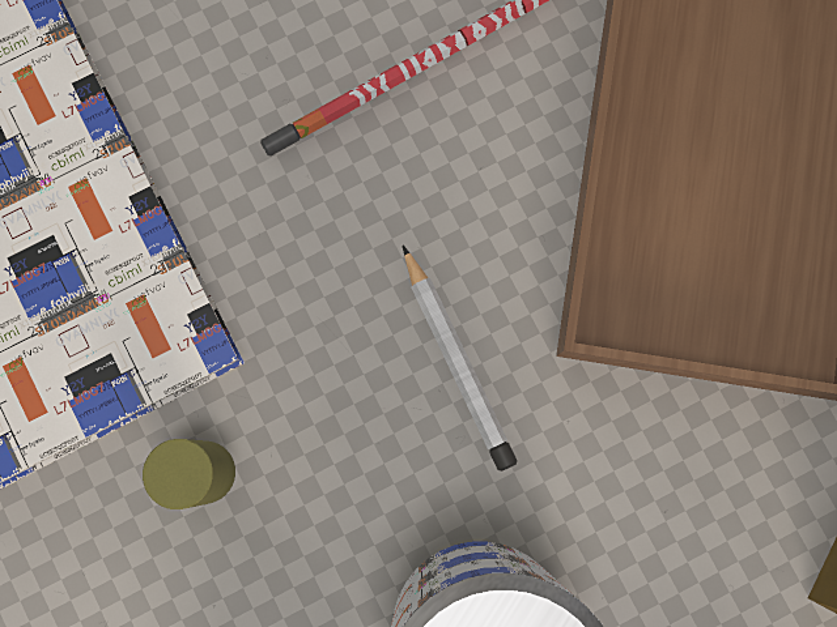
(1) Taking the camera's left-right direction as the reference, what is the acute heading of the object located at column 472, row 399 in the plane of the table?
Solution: approx. 65 deg
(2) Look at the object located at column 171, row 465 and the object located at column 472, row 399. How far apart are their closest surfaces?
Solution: approx. 9.0 centimetres
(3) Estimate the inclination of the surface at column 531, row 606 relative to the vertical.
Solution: approx. 90 deg
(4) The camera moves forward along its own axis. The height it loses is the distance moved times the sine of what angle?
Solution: approx. 82 deg
